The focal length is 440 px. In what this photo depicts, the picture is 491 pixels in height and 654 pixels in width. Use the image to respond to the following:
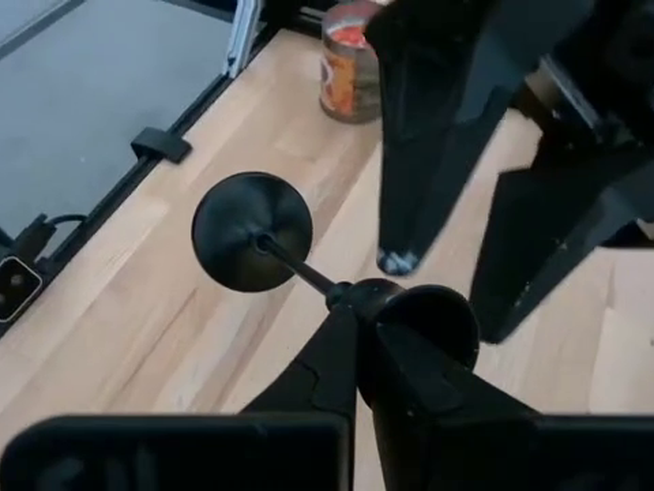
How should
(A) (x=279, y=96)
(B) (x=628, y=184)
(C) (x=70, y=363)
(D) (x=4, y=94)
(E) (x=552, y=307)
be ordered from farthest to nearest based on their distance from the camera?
(D) (x=4, y=94), (A) (x=279, y=96), (E) (x=552, y=307), (C) (x=70, y=363), (B) (x=628, y=184)

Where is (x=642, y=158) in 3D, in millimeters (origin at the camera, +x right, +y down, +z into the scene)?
(89, -24, 127)

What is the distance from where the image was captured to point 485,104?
107 millimetres

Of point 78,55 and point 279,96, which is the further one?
point 78,55

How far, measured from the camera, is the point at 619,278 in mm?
377

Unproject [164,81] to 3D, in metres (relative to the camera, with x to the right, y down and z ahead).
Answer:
(-0.693, -0.697, 1.849)

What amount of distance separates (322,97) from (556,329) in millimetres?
315

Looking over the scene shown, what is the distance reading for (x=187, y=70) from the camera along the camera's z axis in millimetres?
1889

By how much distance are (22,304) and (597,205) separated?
389 mm

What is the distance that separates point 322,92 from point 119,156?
1394mm

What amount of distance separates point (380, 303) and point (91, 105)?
202.0 centimetres

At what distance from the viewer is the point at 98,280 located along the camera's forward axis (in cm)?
36.6

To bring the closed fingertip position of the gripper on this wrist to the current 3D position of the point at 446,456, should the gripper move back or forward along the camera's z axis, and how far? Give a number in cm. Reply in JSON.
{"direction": "back", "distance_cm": 5.6}

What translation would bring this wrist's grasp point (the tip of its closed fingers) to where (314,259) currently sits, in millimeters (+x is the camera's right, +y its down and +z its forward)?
(-19, -7, 271)

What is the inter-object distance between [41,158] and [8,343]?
1.570 metres

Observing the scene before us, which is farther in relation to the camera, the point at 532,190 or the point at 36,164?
the point at 36,164

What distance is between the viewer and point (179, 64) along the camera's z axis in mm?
1913

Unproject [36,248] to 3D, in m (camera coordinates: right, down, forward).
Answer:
(-0.236, 0.003, 0.348)

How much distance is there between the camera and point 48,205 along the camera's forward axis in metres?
1.492

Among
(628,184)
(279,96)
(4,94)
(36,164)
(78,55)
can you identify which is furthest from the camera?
(78,55)

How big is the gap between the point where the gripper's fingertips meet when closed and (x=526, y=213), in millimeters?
73

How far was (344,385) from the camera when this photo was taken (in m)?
0.066

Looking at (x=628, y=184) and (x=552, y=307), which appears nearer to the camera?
(x=628, y=184)

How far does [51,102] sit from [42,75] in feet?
0.657

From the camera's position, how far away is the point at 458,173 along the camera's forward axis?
10.7cm

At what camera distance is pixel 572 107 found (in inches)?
5.47

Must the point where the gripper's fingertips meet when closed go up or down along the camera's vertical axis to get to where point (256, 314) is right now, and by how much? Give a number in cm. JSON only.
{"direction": "down", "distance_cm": 3.6}
